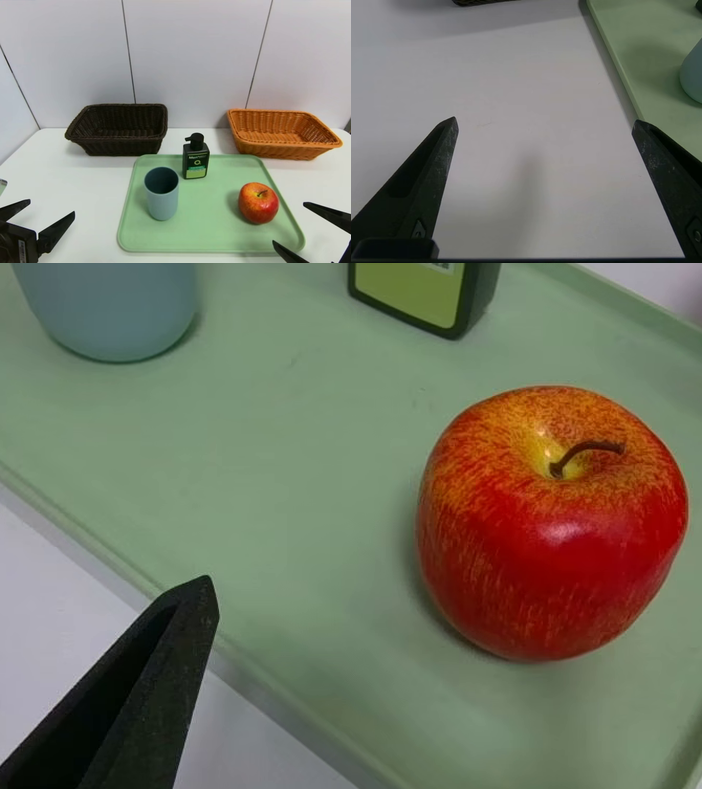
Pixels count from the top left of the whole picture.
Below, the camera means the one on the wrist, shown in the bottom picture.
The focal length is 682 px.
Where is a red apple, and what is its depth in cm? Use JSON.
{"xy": [552, 522], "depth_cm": 17.0}
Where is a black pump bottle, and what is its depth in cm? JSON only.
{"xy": [426, 285], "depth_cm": 29.3}
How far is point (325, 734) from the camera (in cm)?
20.0
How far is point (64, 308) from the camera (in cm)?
25.5
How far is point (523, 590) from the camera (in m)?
0.179
